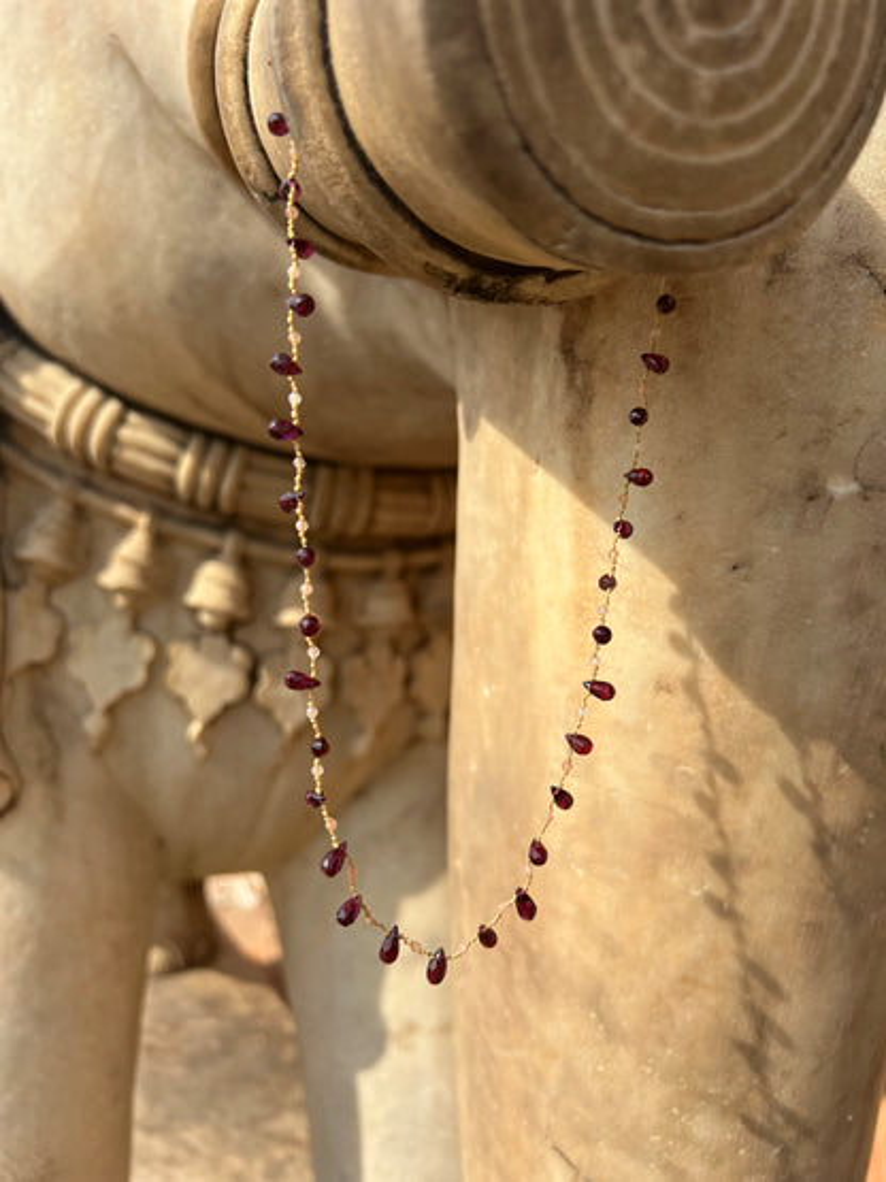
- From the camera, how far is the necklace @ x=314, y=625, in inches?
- It's roughly 21.8 in from the lens.
